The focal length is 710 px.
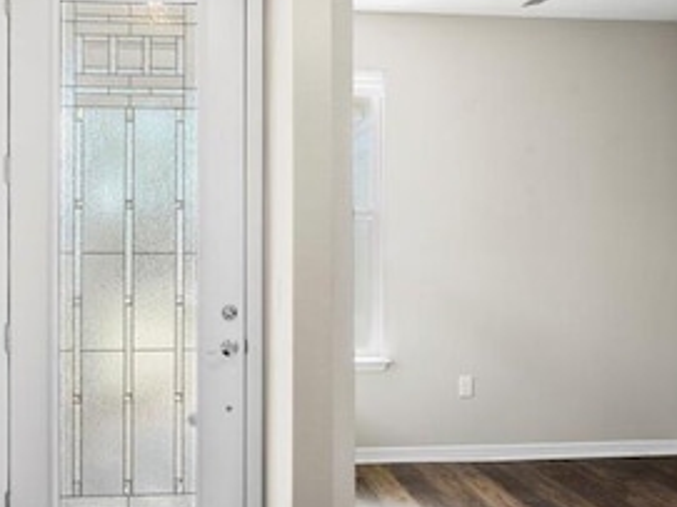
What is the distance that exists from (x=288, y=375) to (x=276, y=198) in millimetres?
637

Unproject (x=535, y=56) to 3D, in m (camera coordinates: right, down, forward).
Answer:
(1.17, -1.20, 4.50)

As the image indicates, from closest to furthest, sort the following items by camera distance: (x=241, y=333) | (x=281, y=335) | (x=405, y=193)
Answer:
(x=281, y=335) → (x=241, y=333) → (x=405, y=193)

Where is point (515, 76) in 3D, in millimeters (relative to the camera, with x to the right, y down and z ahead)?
(1051, -1080, 4482)

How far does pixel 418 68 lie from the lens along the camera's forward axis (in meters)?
4.37

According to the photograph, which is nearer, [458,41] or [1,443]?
[1,443]

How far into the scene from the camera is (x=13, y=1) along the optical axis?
2511 mm

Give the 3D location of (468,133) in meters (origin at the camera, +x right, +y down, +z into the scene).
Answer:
(0.76, -0.73, 4.43)

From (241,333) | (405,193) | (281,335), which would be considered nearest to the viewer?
(281,335)

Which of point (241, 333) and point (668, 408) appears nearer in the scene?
point (241, 333)

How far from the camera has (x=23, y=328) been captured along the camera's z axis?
2.54m

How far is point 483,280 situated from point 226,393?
7.33 feet

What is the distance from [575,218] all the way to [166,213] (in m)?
2.84

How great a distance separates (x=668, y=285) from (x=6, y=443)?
12.9ft

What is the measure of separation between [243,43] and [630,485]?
10.4 ft

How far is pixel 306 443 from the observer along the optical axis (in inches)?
79.4

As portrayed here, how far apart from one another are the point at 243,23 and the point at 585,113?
266cm

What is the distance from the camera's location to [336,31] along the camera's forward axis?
197cm

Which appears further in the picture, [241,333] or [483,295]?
[483,295]

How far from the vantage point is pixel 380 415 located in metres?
4.36

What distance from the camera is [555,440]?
4.54 m

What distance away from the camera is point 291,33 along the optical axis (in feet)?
6.62

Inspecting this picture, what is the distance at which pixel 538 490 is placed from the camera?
3.95 metres
